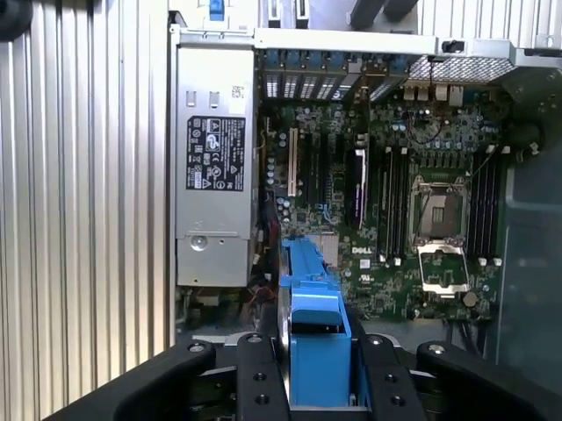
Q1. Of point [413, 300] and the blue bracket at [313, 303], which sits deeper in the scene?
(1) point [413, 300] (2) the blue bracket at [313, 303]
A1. (1)

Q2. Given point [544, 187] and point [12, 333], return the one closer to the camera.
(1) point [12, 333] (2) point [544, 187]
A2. (2)

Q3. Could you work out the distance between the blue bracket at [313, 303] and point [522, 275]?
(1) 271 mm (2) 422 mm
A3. (2)

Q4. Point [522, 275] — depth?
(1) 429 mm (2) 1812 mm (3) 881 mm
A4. (1)

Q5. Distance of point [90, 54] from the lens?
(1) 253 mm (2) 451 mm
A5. (2)

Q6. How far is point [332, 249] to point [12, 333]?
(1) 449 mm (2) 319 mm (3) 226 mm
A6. (1)

